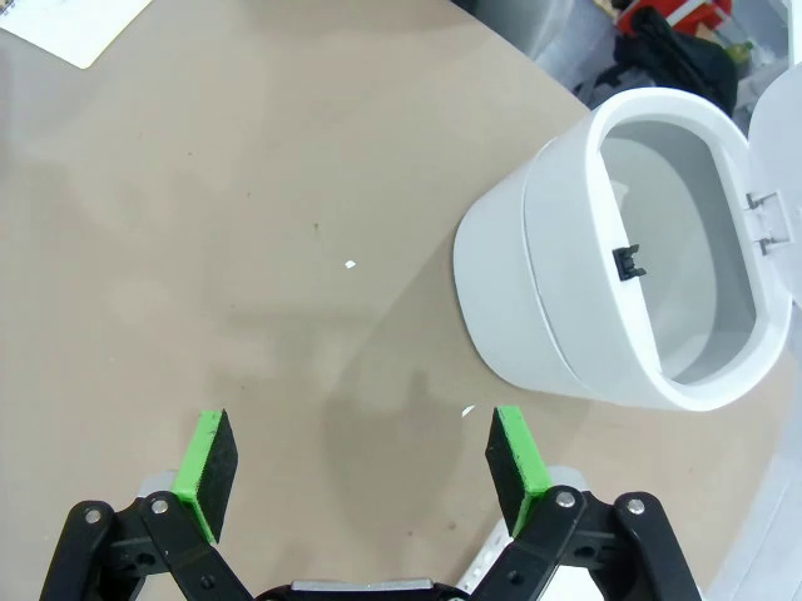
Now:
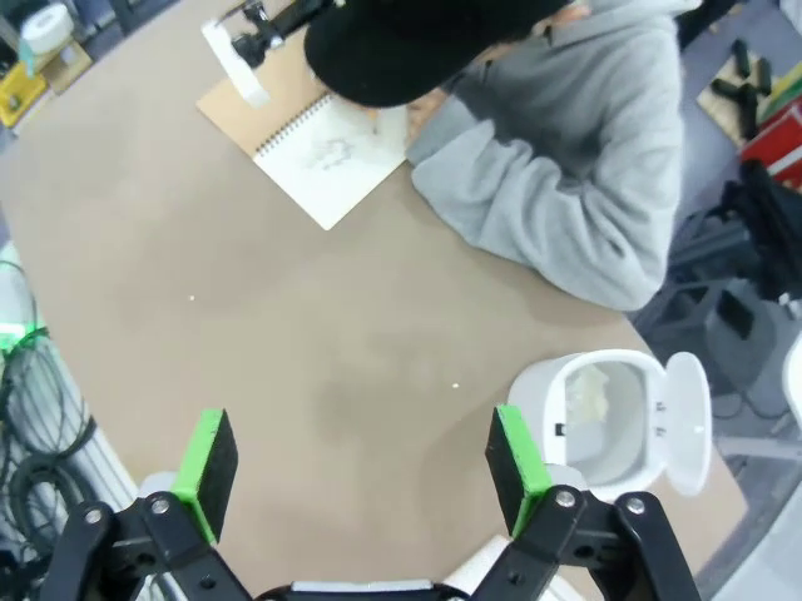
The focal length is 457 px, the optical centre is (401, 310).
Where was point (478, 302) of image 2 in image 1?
[355, 112]
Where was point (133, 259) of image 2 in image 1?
out of view
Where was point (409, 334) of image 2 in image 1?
[238, 191]
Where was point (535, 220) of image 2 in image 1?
out of view
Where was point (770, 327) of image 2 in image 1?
hidden
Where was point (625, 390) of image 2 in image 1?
[664, 199]
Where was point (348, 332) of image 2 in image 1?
[129, 216]
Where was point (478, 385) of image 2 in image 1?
[390, 255]
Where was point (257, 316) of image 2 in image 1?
out of view
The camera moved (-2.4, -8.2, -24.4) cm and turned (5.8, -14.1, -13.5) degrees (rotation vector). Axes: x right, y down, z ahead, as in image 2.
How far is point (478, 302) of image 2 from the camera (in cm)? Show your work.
In image 1: (355, 112)
Lens distortion: too large to triangulate
Depth ≈ 51.3 cm
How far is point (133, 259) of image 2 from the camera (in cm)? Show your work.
In image 1: out of view, so can't triangulate
Depth ≈ 51.3 cm
